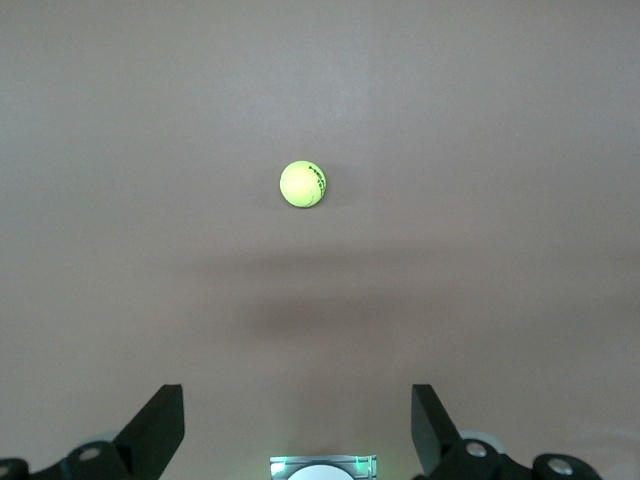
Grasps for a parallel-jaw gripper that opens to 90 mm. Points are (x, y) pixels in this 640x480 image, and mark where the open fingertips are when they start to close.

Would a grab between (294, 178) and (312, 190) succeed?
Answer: No

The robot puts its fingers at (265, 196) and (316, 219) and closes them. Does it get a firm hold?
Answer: No

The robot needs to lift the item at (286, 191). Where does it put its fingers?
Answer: [[279, 165], [326, 201]]

